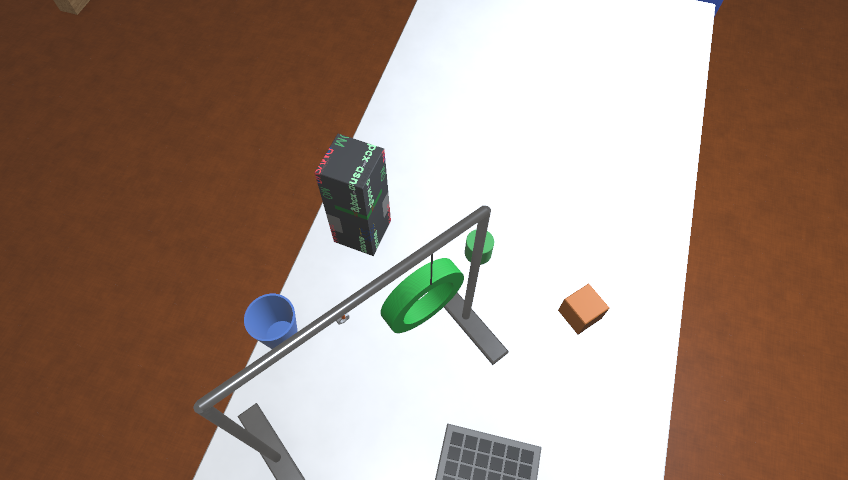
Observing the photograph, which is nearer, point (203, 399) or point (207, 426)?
point (203, 399)

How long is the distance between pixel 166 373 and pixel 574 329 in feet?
4.112

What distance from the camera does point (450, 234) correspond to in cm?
58.4

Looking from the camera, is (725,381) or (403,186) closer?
(403,186)

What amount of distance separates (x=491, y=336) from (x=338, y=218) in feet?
0.934

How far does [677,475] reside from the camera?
59.92 inches

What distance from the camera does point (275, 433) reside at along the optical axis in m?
0.790

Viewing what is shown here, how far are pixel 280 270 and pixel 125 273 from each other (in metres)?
0.476

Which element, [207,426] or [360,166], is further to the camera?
[207,426]

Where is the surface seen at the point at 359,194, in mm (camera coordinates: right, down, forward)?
(-86, -61, 774)

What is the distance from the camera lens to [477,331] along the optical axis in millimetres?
858

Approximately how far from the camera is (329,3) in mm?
2373

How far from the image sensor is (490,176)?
3.295 ft

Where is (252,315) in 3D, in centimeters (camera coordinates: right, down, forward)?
(-24.0, 10.6, 81.6)

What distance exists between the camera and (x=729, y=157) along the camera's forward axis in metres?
2.011

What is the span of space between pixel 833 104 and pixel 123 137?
255.7cm

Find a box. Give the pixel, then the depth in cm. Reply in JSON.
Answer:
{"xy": [355, 193], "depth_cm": 77.6}

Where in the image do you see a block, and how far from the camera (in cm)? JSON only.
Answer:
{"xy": [583, 308], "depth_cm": 83.9}

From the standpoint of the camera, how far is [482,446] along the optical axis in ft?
2.547
